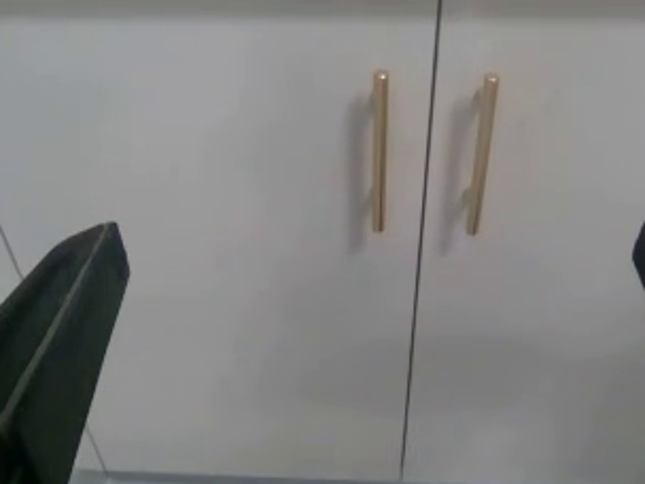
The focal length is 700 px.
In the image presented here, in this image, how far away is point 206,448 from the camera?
0.860m

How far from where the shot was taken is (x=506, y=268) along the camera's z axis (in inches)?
25.03

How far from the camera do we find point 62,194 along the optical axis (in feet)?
2.006

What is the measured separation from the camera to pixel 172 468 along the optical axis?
892 mm

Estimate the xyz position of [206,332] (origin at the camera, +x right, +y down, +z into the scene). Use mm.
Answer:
(-123, 97, 719)

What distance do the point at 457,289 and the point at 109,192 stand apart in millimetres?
335

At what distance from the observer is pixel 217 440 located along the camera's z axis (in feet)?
2.774

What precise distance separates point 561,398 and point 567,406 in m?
0.017

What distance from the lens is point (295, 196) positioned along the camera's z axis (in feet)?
1.959

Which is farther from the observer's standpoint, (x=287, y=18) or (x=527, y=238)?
(x=527, y=238)

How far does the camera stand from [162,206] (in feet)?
2.016

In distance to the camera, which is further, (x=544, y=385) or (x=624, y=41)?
(x=544, y=385)

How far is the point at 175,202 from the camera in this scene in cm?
61.0

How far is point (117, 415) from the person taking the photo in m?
0.821

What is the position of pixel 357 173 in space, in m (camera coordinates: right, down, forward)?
(0.029, -0.057, 0.579)

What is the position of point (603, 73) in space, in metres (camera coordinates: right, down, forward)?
(0.208, -0.124, 0.506)

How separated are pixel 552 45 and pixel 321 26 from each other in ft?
0.550

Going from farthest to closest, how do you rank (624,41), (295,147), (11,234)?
(11,234), (295,147), (624,41)

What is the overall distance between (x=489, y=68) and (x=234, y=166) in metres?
0.220

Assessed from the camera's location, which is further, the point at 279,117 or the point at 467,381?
the point at 467,381

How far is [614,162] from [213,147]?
0.329 m

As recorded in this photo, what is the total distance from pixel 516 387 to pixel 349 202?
0.313 meters

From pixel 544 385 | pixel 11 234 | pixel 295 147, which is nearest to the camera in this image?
pixel 295 147
